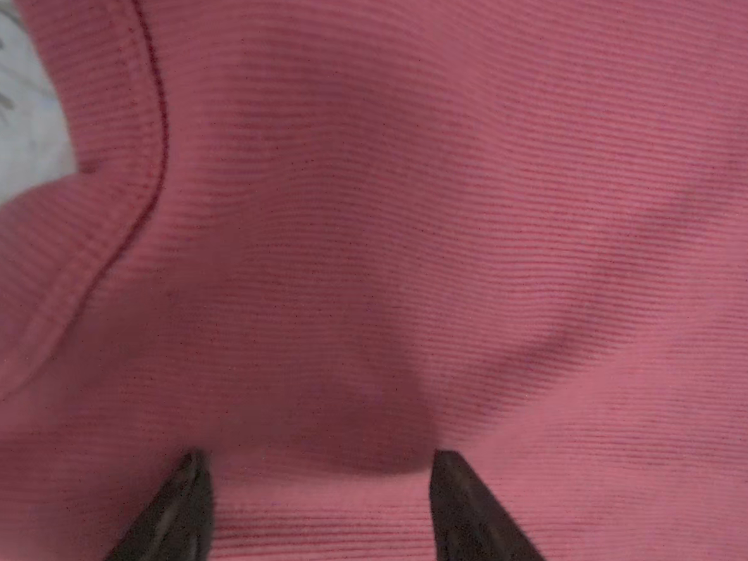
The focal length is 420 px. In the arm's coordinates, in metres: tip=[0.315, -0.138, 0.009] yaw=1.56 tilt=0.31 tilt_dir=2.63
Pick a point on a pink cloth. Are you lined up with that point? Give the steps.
Pink cloth: pixel (520, 183)
Going straight down, the gripper lands at: (323, 471)
Offset right in the picture: about 0.041 m
Offset up in the picture: about 0.061 m
Picture right, in the arm's axes = (cos(yaw), sin(yaw)) = (cos(1.56), sin(1.56)) = (0.011, 1.000)
Picture up, in the arm's axes = (-sin(yaw), cos(yaw)) = (-1.000, 0.011)
Move = offset right * picture right + offset up * picture up = 0.041 * (0.011, 1.000) + 0.061 * (-1.000, 0.011) = (-0.061, 0.042) m
Target = tip + move = (0.315, -0.138) + (-0.061, 0.042) = (0.254, -0.096) m
Distance to move = sqrt((-0.061)^2 + 0.042^2) = 0.074 m
Lined up (within 0.02 m)? 0.074 >= 0.02, so no
